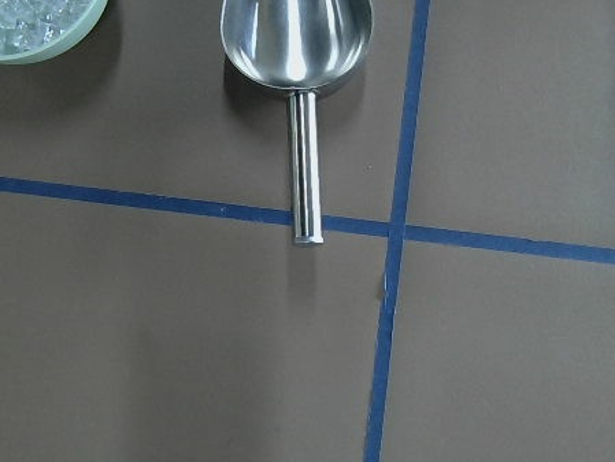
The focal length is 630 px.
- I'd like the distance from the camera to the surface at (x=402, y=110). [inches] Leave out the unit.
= 17.0
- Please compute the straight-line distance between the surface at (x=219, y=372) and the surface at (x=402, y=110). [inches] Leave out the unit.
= 8.5
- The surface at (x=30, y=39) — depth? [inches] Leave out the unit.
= 15.5
